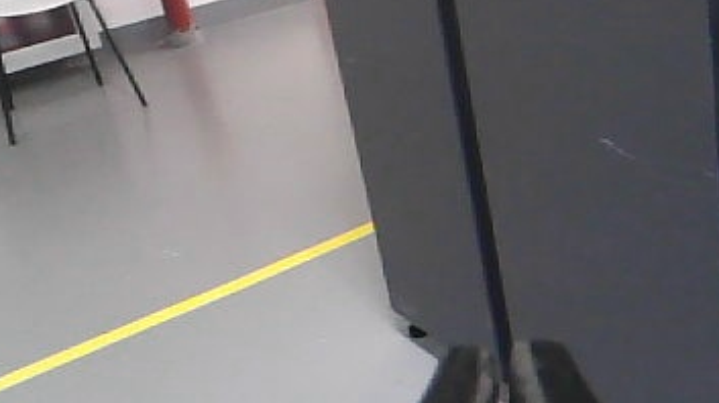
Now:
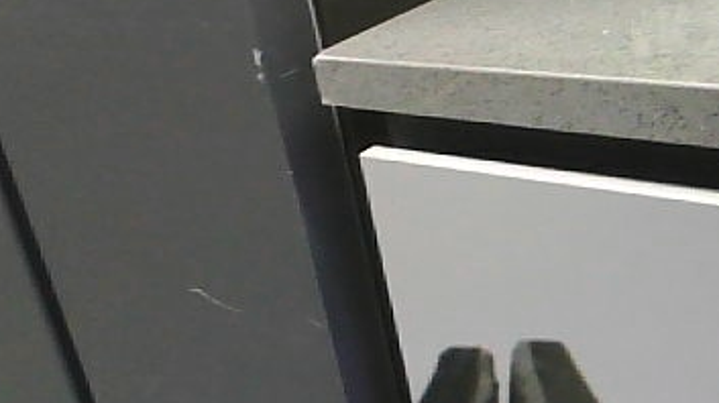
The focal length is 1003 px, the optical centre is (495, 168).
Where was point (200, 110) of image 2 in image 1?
out of view
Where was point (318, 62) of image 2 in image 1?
out of view
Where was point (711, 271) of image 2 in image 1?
out of view
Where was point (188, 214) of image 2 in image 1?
[609, 74]
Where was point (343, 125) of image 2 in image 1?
out of view
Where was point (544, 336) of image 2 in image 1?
out of view
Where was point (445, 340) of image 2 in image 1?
out of view
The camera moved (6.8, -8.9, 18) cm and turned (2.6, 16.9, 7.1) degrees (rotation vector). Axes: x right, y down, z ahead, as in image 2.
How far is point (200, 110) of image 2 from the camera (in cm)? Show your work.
In image 1: out of view, so can't triangulate
Depth by eye ~ 84.6 cm
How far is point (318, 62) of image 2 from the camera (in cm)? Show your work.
In image 1: out of view, so can't triangulate
Depth by eye ~ 72.8 cm
